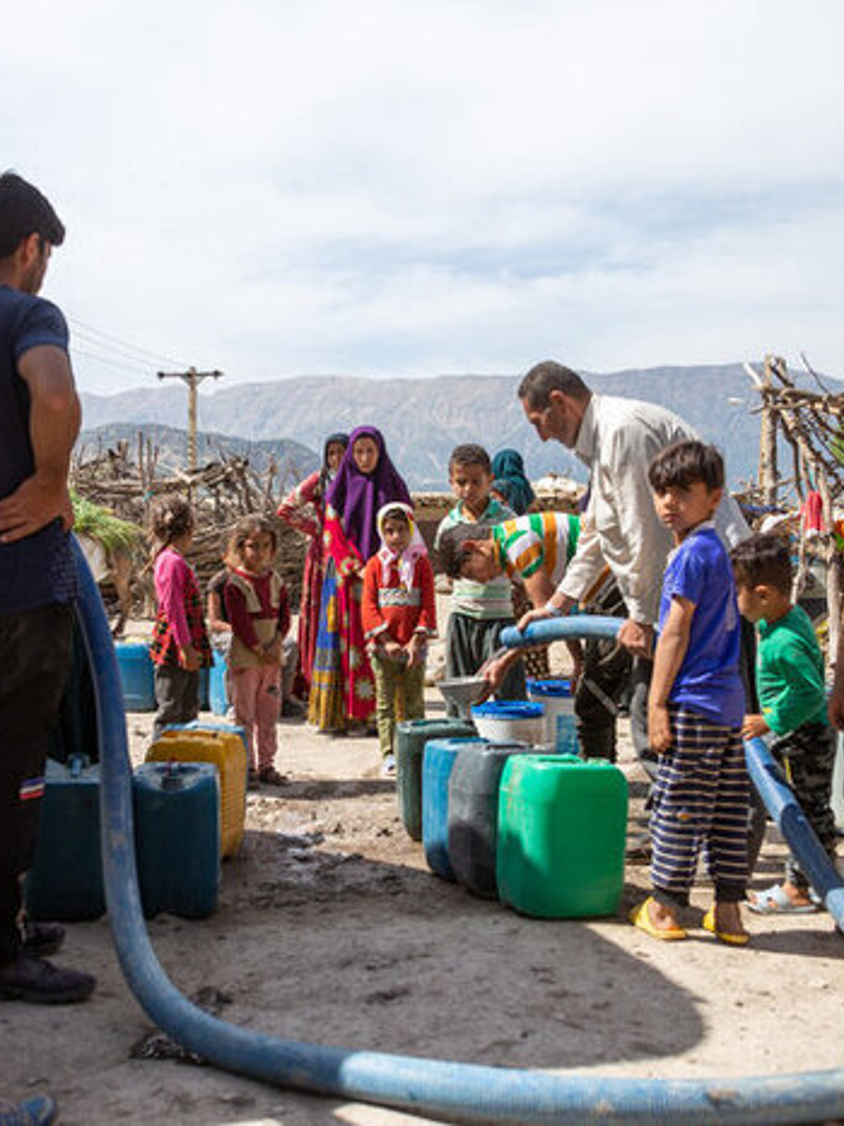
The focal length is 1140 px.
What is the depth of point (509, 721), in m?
4.688
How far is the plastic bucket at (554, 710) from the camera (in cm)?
581.2
